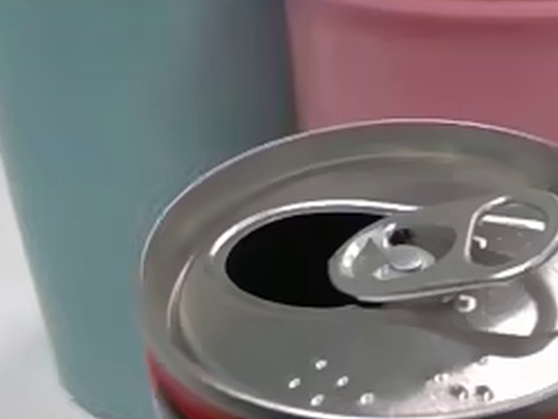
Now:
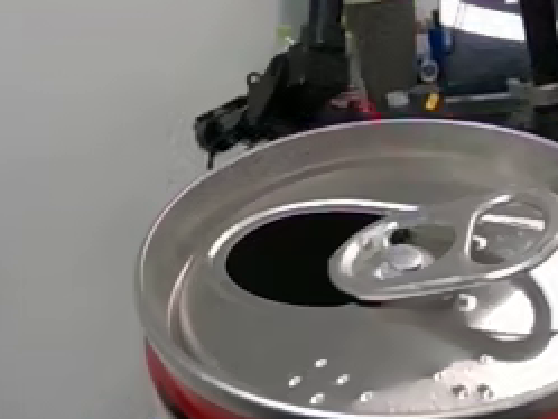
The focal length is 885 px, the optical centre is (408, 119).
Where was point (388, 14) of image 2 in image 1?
out of view
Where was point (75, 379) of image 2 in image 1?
out of view
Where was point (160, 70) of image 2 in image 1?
out of view
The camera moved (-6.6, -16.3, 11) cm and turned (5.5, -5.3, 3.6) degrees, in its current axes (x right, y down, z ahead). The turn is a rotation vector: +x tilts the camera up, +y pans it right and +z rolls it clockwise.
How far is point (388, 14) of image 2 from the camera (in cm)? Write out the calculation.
Same point in image 1: out of view, so can't triangulate
Depth by eye ~ 188.3 cm
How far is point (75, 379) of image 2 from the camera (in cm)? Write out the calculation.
Same point in image 1: out of view, so can't triangulate
Depth by eye ~ 148.8 cm
